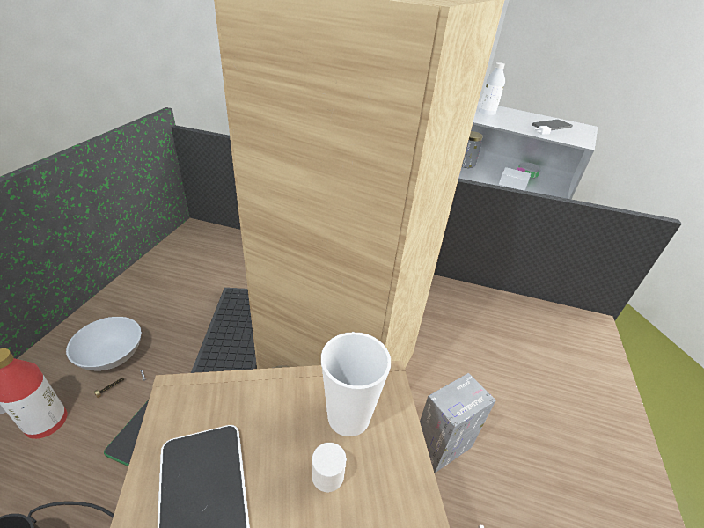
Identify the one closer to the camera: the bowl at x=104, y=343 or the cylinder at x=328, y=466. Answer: the cylinder
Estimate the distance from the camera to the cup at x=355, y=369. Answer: 44.5 centimeters
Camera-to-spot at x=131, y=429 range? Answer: 71.8 centimeters
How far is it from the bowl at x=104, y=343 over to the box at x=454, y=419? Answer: 75.0 centimeters
